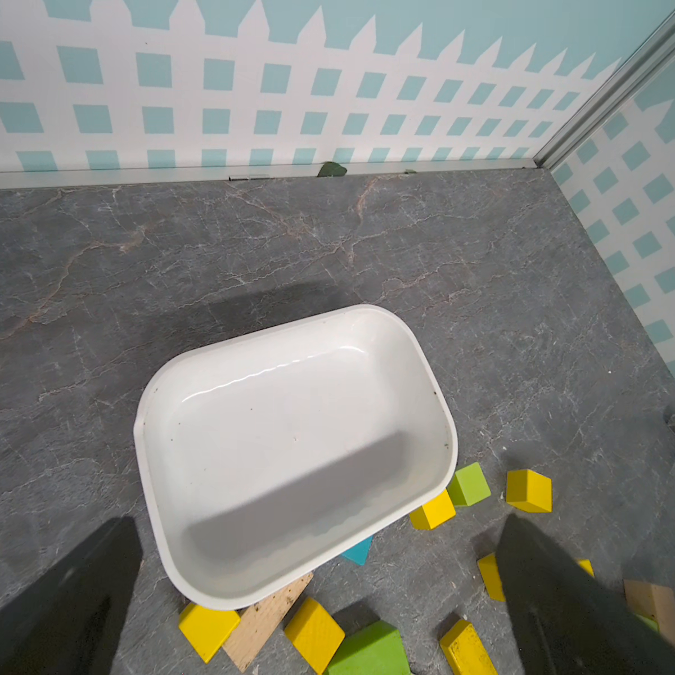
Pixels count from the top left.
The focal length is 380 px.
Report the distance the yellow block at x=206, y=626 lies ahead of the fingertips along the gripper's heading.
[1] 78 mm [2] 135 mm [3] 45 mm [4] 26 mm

1

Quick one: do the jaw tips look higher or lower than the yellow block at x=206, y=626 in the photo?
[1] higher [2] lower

1

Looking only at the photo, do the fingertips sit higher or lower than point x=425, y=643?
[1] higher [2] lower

1

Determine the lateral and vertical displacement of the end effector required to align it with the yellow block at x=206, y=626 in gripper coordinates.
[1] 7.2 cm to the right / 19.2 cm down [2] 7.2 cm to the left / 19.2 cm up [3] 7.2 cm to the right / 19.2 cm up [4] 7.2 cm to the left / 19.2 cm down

4

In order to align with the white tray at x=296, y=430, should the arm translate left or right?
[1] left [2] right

1

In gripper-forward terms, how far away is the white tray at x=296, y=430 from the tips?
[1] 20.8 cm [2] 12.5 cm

1

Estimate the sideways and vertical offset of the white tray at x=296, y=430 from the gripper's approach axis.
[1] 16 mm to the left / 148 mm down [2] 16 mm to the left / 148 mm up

1

